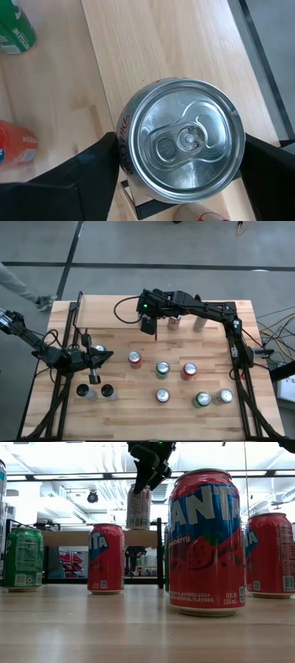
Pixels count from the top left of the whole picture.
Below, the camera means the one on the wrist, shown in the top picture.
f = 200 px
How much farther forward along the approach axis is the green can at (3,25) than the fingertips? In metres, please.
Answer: Still 0.175 m.
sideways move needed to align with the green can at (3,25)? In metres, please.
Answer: Best guess: 0.215 m left.
